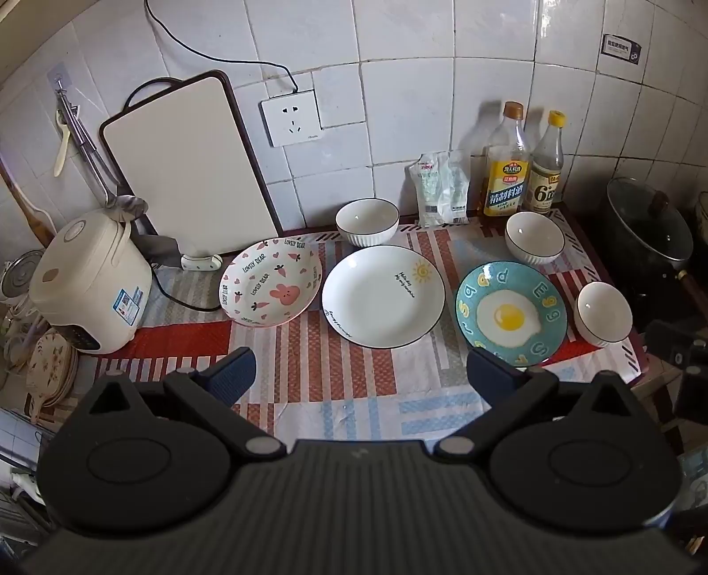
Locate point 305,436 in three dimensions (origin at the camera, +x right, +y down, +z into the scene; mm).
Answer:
(-75, 238, 436)

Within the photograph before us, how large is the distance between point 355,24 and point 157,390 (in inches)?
19.87

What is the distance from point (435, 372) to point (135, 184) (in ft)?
2.098

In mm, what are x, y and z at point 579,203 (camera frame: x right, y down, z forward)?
(562, -177, 685)

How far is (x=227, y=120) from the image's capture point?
1.528 ft

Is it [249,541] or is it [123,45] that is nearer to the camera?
[249,541]

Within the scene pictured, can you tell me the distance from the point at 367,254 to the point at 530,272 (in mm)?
300

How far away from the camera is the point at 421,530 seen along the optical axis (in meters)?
0.039

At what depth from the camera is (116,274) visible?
0.507 m

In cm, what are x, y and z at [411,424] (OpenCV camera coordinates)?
(7.8, 21.7, 43.2)

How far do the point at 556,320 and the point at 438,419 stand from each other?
257 mm

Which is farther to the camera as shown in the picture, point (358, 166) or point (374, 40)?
point (358, 166)

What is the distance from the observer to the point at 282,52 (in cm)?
41.0

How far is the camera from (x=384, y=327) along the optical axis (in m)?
0.526

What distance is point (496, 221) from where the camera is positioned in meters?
0.655

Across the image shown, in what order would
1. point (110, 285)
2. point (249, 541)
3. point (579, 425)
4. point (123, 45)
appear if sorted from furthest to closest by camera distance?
point (110, 285), point (123, 45), point (579, 425), point (249, 541)

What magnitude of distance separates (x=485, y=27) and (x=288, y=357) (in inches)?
24.71

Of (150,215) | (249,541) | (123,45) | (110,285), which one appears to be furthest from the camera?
(150,215)

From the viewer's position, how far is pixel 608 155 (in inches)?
22.40

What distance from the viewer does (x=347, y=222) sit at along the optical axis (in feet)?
2.090

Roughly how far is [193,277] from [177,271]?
0.192 feet

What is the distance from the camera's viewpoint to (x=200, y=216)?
0.593 m

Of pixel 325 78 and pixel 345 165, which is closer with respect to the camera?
pixel 325 78
